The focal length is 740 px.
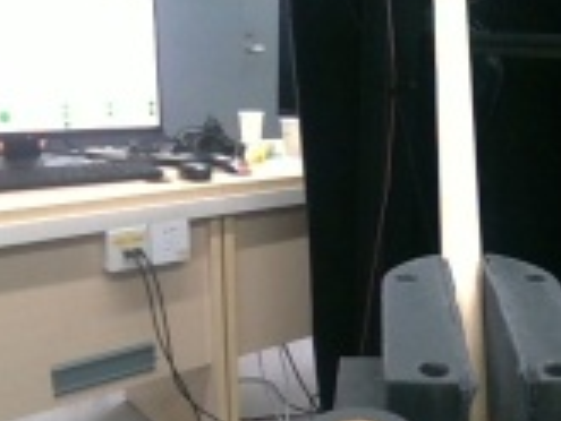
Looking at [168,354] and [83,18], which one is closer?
[168,354]

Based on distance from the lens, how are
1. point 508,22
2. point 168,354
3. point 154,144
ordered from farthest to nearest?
1. point 154,144
2. point 168,354
3. point 508,22

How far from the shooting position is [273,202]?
5.464ft

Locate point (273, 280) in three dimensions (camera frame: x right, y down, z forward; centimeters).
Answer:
(-1.1, 16.3, 171.5)

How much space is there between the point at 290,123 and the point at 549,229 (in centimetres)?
99.3

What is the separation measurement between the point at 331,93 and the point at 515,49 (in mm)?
332

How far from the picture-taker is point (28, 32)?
5.578ft

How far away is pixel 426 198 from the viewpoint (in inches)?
55.88

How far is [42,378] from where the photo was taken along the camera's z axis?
4.862 feet

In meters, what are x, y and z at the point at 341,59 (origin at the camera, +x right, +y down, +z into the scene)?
(0.114, -0.267, 1.344)

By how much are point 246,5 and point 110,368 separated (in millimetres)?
3827

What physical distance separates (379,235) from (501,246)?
235 mm

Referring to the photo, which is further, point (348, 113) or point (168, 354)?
point (168, 354)

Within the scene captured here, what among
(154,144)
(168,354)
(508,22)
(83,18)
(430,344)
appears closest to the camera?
(430,344)

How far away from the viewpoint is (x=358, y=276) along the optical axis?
1.472 m

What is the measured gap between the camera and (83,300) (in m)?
1.492

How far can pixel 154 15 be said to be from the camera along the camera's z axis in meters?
1.827

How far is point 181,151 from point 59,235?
0.494 m

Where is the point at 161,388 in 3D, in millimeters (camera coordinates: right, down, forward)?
(-304, 469, 1955)

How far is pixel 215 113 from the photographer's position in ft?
16.578

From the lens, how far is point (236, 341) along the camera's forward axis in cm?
169.6

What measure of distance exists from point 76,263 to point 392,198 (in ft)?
2.014
